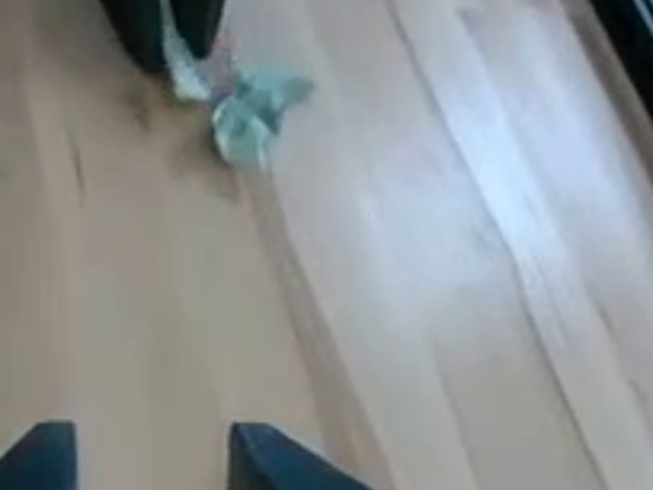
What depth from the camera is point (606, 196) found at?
481 millimetres

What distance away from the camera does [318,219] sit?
0.377m

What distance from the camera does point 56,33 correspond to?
35.5 cm

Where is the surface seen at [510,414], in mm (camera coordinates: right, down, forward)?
(60, 58, 377)

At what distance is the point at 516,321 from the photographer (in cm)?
40.5

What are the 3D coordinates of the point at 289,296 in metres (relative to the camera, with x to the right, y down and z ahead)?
(-0.013, 0.017, 0.349)

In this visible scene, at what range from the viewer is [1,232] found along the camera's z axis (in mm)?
298

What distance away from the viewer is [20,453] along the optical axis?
9.3cm

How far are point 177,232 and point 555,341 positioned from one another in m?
0.153

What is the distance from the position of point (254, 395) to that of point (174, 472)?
41mm

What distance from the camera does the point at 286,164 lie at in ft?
1.259

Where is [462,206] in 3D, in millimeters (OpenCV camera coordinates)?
(48, -14, 424)

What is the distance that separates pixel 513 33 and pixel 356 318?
0.208 meters

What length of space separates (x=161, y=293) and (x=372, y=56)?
17.0 centimetres

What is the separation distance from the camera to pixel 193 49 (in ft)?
1.246

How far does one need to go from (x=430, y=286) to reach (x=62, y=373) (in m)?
0.152

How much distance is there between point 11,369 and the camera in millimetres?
276
